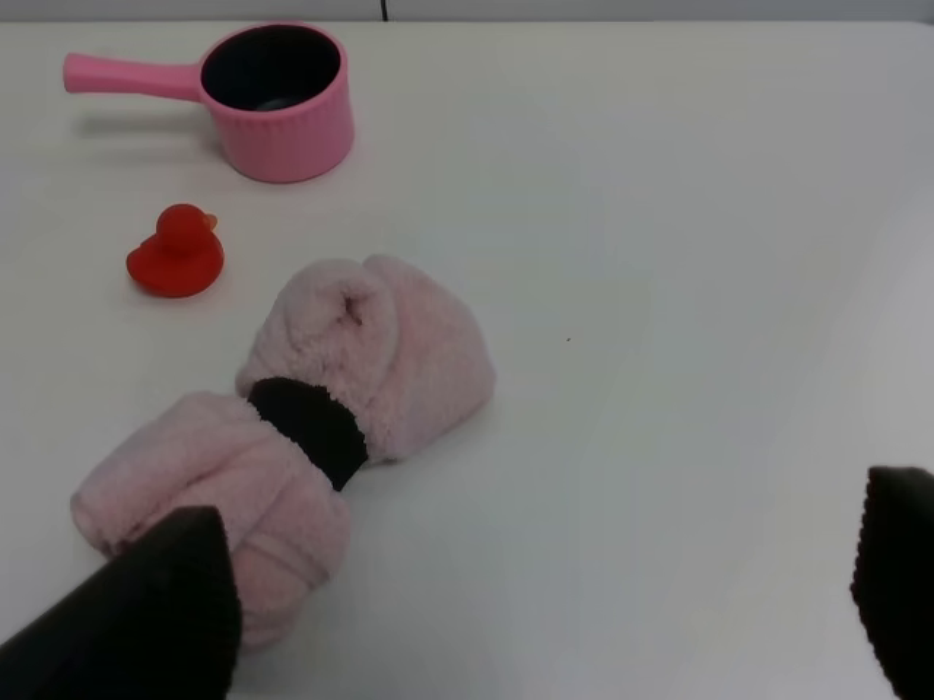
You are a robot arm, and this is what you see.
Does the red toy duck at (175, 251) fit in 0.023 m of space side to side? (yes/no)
no
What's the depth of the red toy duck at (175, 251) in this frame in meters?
approximately 0.467 m
